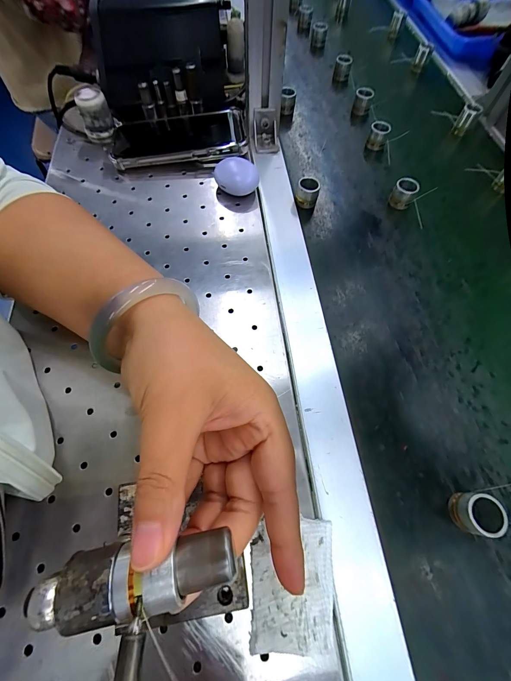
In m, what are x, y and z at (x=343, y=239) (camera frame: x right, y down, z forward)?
(0.094, -0.108, 0.311)

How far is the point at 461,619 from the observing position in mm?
181

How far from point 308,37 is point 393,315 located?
51.9cm

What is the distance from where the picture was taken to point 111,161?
33.3 cm

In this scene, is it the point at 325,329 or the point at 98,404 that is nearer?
the point at 98,404

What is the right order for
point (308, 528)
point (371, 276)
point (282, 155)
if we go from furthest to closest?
point (282, 155)
point (371, 276)
point (308, 528)

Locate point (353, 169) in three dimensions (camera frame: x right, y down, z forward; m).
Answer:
(0.122, -0.213, 0.362)

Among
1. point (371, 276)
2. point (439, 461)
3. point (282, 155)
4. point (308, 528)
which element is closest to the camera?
point (308, 528)

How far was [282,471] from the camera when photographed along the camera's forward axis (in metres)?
0.140

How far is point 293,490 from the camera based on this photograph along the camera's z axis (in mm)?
140

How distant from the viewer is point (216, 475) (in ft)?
0.541

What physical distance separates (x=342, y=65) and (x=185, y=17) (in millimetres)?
235

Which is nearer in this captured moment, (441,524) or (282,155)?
(441,524)

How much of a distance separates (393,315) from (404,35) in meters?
0.560

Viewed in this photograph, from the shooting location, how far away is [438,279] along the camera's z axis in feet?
0.974

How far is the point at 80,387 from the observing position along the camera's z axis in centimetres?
23.8

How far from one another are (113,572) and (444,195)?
45.6cm

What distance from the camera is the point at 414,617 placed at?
0.180m

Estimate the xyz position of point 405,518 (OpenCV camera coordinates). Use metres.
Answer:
(0.106, 0.125, 0.204)

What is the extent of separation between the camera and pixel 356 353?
260 mm

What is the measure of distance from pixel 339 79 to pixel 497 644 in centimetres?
62.5

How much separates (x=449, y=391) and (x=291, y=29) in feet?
1.987
